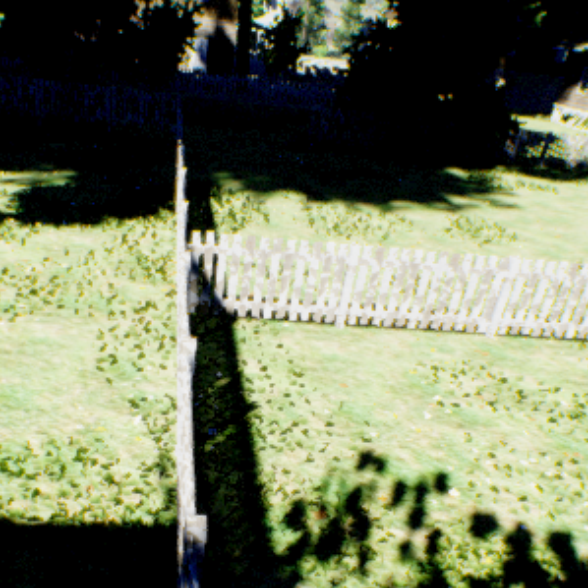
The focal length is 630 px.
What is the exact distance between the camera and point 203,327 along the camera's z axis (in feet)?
30.5

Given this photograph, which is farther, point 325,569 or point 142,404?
point 142,404

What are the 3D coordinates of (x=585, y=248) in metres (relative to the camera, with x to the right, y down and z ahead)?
(7.14, -0.94, 16.79)

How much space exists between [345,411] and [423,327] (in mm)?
3084

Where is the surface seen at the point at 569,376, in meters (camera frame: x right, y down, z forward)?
(4.02, 1.28, 9.58)

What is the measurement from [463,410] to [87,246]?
747cm

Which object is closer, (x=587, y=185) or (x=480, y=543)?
(x=480, y=543)

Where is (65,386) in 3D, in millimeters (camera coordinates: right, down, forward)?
(-2723, 1106, 7217)

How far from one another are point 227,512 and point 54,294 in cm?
536

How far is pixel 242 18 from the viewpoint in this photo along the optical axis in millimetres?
40175

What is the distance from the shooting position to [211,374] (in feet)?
26.3

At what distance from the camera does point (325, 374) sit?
27.8 ft

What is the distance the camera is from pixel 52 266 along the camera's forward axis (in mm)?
10694

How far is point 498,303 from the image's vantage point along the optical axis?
33.8ft

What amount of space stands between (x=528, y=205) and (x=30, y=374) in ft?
56.8

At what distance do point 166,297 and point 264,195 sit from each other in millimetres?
7856

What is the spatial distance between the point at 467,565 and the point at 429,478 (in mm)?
1280

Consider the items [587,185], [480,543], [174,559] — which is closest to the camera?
[174,559]

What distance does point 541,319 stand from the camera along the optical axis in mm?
10552

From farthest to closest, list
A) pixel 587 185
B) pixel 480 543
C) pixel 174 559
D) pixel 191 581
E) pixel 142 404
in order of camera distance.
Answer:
pixel 587 185 → pixel 142 404 → pixel 480 543 → pixel 174 559 → pixel 191 581

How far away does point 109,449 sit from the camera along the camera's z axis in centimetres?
621

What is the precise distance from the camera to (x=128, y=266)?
441 inches
